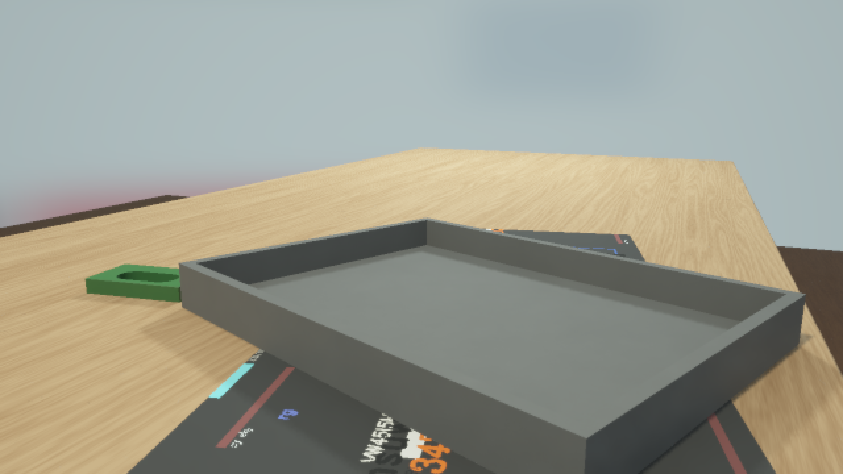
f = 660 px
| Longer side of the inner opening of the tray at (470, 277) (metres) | 0.315 |
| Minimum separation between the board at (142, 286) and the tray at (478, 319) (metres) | 0.013 |
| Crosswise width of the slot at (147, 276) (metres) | 0.022 |
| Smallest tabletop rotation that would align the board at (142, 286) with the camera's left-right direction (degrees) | 15 |
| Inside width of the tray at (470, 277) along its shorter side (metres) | 0.231 |
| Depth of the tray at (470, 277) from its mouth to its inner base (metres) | 0.024 |
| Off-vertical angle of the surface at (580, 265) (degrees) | 0 |
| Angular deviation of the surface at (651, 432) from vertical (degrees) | 0 |
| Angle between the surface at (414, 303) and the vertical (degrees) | 90 |
